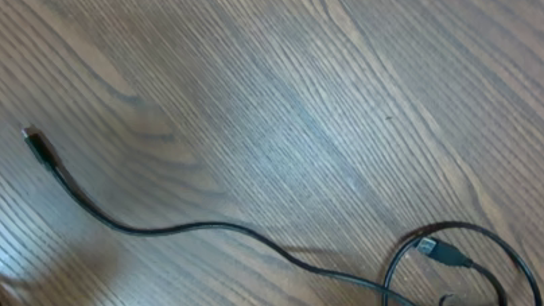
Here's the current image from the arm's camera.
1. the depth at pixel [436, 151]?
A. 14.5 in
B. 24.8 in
A.
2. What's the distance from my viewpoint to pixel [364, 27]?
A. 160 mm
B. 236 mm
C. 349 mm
C.
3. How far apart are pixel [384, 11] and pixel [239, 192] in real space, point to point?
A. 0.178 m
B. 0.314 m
A.
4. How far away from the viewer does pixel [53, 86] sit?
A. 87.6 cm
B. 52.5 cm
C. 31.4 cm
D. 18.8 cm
C.
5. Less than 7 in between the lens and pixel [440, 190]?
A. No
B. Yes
A.
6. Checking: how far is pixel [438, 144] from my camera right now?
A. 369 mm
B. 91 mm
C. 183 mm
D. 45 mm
A.
